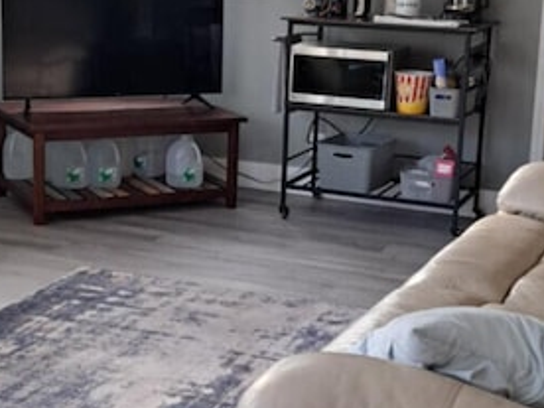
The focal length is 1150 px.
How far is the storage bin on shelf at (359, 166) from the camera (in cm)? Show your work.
Edge pixels: (316, 166), (393, 166)
Physical size: about 37.3 cm
Apparent size = 393 - 316 = 77 px
Distance = focal length * physical size / apparent size = 1150 * 37.3 / 77 = 557.1 cm
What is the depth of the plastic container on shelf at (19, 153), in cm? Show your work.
Edge pixels: (17, 131), (17, 182)
Physical size: about 25.5 cm
Apparent size = 182 - 131 = 51 px
Distance = focal length * physical size / apparent size = 1150 * 25.5 / 51 = 575.0 cm
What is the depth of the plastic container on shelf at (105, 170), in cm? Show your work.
Edge pixels: (104, 140), (104, 193)
Physical size: about 26.3 cm
Apparent size = 193 - 140 = 53 px
Distance = focal length * physical size / apparent size = 1150 * 26.3 / 53 = 570.7 cm
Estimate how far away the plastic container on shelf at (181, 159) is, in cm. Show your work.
Edge pixels: (184, 136), (184, 189)
Physical size: about 27.2 cm
Apparent size = 189 - 136 = 53 px
Distance = focal length * physical size / apparent size = 1150 * 27.2 / 53 = 590.2 cm
